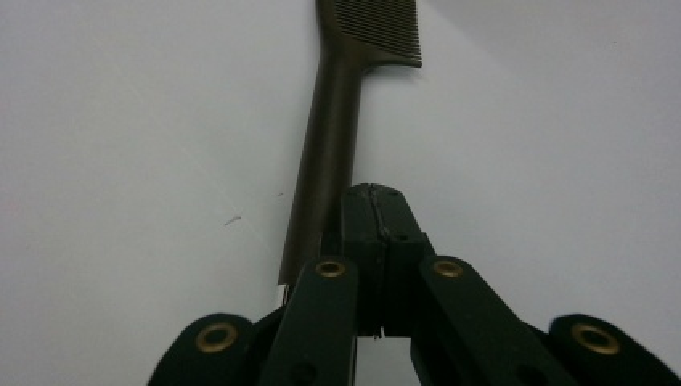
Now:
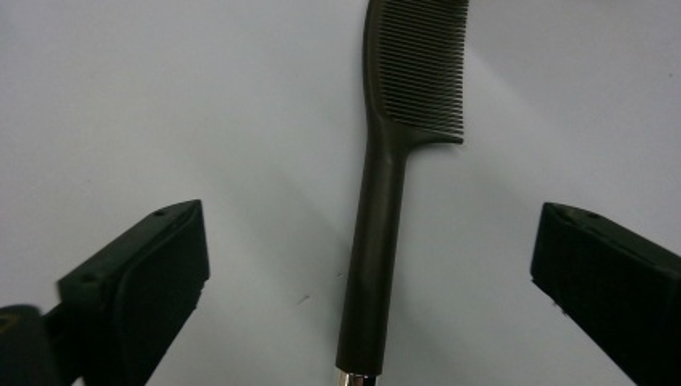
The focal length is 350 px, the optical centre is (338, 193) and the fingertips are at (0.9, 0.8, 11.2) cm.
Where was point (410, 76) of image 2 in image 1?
[366, 5]
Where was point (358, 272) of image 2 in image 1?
[312, 167]
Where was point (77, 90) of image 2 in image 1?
out of view
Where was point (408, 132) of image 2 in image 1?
[363, 49]
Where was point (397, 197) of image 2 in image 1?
[351, 100]
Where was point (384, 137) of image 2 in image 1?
[337, 47]
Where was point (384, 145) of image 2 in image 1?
[337, 55]
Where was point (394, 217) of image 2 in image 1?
[347, 119]
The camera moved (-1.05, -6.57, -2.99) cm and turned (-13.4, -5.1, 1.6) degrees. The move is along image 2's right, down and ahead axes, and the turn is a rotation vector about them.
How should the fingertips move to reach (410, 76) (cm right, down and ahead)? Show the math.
Match in image 1: (366, 5)
Lens distortion: small
Without the rotation = (366, 5) rotated by (13.4, 5.1, -1.6) degrees = (398, -123)
Parallax in y = -123 - 76 = -199 px
Pixels from centre = -123 - 193 = -316 px
Depth = (focal length * move down - pixels from centre * move ahead) / parallax = (350 * (-6.57) - (-316) * (-2.99)) / (-199) = (-2299.5 - 944.84) / (-199) = -3244.34 / (-199) = 16.3 cm
Right of the camera = (x - centre x) * depth / focal length = (410 - 338) * 16.3 / 350 = 3.4 cm
Down from the camera = (y - centre y) * depth / focal length = (76 - 193) * 16.3 / 350 = -5.4 cm
From the fingertips = (right, down, depth) - fingertips = (3.4, -5.4, 16.3) - (0.9, 0.8, 11.2) = (2.5, -6.2, 5.1) cm
Between the fingers? no
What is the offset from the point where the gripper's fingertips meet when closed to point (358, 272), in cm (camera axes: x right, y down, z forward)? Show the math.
Match in image 1: (312, 167)
Lens distortion: small
Without the rotation = (312, 167) rotated by (13.4, 5.1, -1.6) degrees = (341, 82)
Parallax in y = 82 - 272 = -190 px
Pixels from centre = 82 - 193 = -111 px
Depth = (focal length * move down - pixels from centre * move ahead) / parallax = (350 * (-6.57) - (-111) * (-2.99)) / (-190) = (-2299.5 - 331.89) / (-190) = -2631.39 / (-190) = 13.8 cm
Right of the camera = (x - centre x) * depth / focal length = (358 - 338) * 13.8 / 350 = 0.8 cm
Down from the camera = (y - centre y) * depth / focal length = (272 - 193) * 13.8 / 350 = 3.1 cm
From the fingertips = (right, down, depth) - fingertips = (0.8, 3.1, 13.8) - (0.9, 0.8, 11.2) = (-0.1, 2.3, 2.6) cm
Between the fingers? no
